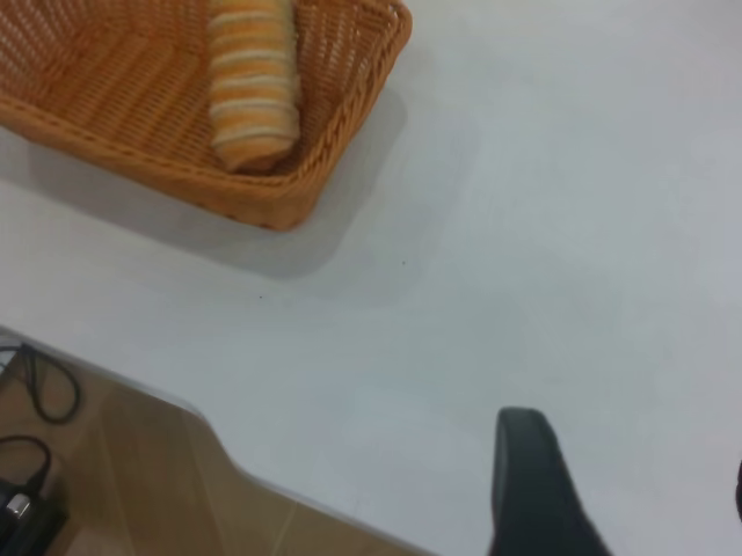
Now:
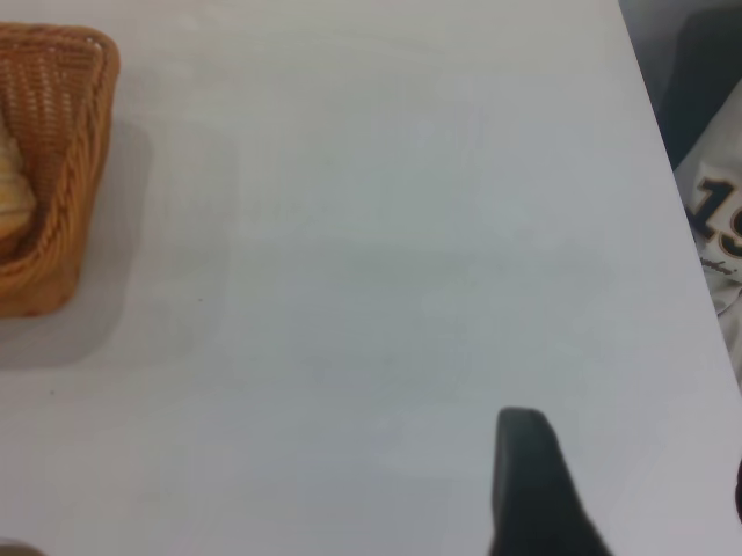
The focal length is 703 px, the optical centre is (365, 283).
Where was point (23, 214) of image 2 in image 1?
[287, 141]
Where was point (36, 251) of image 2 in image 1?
[296, 173]
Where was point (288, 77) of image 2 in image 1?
[549, 86]
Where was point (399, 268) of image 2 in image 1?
[598, 295]
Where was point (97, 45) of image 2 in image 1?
[395, 14]
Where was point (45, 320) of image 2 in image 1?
[274, 236]
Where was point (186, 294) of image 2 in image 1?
[394, 253]
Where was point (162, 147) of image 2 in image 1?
[415, 119]
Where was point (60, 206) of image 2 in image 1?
[326, 142]
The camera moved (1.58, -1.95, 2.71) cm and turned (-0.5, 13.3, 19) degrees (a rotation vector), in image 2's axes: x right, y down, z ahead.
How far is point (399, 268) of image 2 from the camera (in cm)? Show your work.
Match in image 1: (598, 295)
Lens distortion: small
With the camera's turn undone = (598, 295) rotated by (0.5, -13.3, -19) degrees = (421, 242)
Shift in y = 242 − 268 = -26 px
Pixels from centre = 242 − 283 = -41 px
Depth = (focal length × move down − pixels from centre × move ahead) / shift = (703 × (-1.95) − (-41) × 2.71) / (-26) = (-1370.85 − (-111.11)) / (-26) = -1259.74 / (-26) = 48.5 cm
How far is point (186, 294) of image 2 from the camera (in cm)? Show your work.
Match in image 1: (394, 253)
Lens distortion: small
With the camera's turn undone = (394, 253) rotated by (0.5, -13.3, -19) degrees = (219, 266)
Shift in x = 219 − 186 = 33 px
Pixels from centre = 219 − 365 = -146 px
Depth = (focal length × move right − pixels from centre × move ahead) / shift = (703 × 1.58 − (-146) × 2.71) / 33 = (1110.74 − (-395.66)) / 33 = 1506.4 / 33 = 45.6 cm
